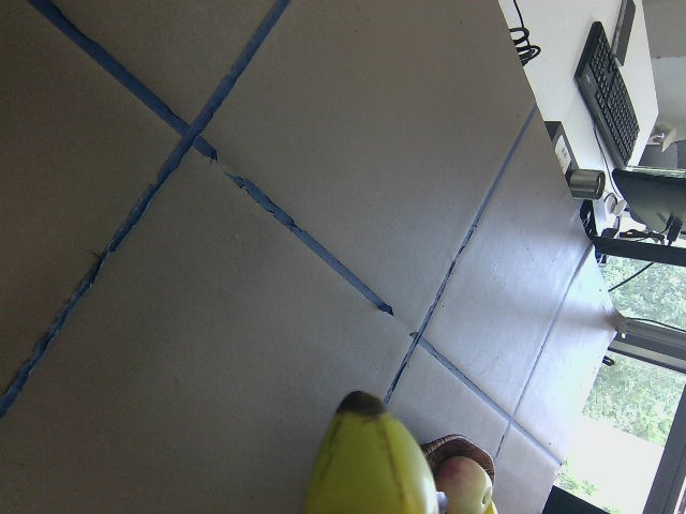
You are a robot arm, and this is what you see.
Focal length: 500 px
Along the camera's viewing axis, the spot at (86,29) is 311 mm out.
The spot at (520,495) appears at a camera distance of 1044 mm.
A straight line from the spot at (520,495) to the spot at (482,284) would be 574 mm long.
